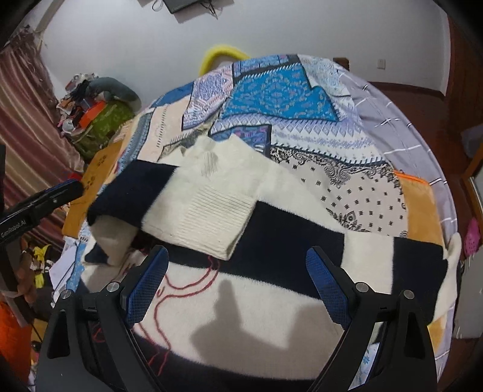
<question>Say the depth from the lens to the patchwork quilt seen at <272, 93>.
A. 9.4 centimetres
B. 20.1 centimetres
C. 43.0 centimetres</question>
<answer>C</answer>
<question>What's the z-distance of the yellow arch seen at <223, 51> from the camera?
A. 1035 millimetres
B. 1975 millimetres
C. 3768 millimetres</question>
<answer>A</answer>
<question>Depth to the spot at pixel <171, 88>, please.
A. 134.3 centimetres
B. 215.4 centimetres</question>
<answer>A</answer>
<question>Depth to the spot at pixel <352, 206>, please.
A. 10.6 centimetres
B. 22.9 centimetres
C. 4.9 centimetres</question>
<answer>B</answer>
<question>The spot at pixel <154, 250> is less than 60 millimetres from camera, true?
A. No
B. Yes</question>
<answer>A</answer>
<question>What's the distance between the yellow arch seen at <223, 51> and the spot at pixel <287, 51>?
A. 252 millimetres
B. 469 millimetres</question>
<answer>B</answer>
